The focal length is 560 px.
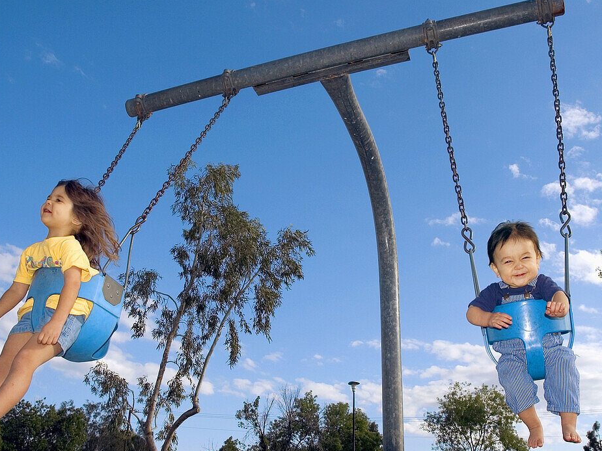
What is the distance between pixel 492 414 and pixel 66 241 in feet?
107

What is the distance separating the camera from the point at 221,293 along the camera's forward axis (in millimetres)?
17861

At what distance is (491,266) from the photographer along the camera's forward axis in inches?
132

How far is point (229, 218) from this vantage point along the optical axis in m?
18.0

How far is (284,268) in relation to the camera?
1817 centimetres

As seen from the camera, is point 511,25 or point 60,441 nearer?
point 511,25

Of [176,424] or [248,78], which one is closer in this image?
[248,78]

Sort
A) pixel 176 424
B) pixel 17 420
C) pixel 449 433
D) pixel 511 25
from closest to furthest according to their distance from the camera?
pixel 511 25, pixel 176 424, pixel 449 433, pixel 17 420

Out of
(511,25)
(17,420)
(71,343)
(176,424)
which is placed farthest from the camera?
(17,420)

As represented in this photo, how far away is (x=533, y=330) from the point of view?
2856mm

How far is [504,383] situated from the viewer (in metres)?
3.03

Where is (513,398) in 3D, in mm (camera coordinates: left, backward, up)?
(-1141, -2999, -926)

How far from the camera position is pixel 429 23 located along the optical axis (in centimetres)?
406

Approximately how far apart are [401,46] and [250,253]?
14027 millimetres

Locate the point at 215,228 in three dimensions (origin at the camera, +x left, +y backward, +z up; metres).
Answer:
(2.70, -17.96, -0.09)

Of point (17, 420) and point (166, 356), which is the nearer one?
point (166, 356)

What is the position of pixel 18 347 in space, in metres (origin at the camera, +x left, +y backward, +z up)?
(1.57, -3.20, -0.68)

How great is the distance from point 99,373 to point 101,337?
1465cm

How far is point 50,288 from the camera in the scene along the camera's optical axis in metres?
3.22

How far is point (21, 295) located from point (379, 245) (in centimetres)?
259

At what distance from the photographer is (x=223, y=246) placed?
17865 mm

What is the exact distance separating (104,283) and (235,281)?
14544 millimetres

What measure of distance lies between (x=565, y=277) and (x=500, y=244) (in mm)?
423
